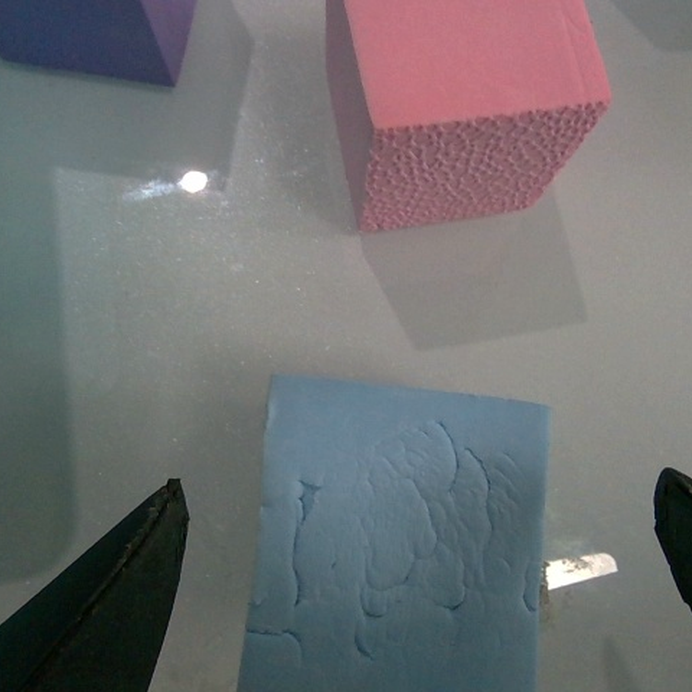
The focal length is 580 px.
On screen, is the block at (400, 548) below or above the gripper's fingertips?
Below
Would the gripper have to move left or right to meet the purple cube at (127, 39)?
left
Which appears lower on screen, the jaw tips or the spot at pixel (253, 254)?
The jaw tips
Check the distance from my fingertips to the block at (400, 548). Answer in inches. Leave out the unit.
0.8
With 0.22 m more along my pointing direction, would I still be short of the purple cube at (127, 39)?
Nope
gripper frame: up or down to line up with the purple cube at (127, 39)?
up
